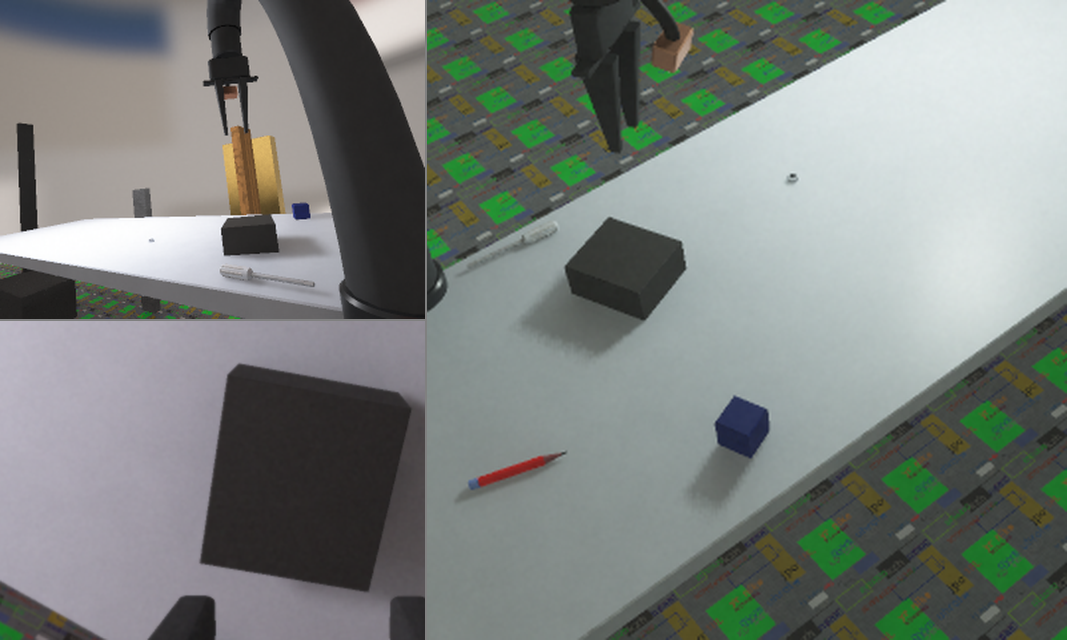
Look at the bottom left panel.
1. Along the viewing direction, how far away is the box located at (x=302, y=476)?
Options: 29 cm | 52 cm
29 cm
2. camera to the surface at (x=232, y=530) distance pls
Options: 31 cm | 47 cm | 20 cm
31 cm
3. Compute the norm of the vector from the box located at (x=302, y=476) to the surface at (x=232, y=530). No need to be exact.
5 cm
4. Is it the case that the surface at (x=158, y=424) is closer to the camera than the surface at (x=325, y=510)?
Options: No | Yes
No
